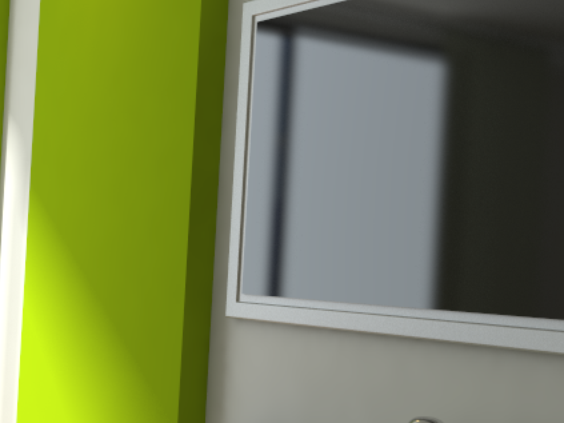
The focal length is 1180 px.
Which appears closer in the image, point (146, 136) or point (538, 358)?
point (538, 358)

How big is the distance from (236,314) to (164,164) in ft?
1.83

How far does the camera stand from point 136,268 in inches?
149

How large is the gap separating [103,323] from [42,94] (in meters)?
1.00

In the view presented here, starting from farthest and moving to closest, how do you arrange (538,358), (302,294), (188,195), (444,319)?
(188,195)
(302,294)
(444,319)
(538,358)

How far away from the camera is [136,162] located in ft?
12.6

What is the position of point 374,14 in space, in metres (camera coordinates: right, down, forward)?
(0.23, -0.50, 3.11)

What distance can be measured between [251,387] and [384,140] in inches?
34.1

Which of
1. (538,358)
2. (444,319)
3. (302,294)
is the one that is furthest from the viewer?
(302,294)

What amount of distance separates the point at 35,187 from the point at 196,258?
1082 mm

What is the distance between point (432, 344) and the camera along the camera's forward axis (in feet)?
9.52

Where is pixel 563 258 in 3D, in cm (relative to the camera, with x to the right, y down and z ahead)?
(59, 10, 259)

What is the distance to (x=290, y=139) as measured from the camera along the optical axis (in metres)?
3.34

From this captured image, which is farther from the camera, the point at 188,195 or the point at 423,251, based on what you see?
the point at 188,195

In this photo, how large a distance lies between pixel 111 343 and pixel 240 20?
1.14m

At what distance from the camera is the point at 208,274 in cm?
362

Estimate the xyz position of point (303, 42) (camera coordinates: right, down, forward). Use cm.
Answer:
(6, -47, 333)

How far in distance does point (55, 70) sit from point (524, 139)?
85.7 inches

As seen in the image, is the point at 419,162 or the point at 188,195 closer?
the point at 419,162

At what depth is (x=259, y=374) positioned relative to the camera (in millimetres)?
3418

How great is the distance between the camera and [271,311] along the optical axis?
335cm

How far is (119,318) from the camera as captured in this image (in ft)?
12.7

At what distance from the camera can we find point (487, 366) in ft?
9.07
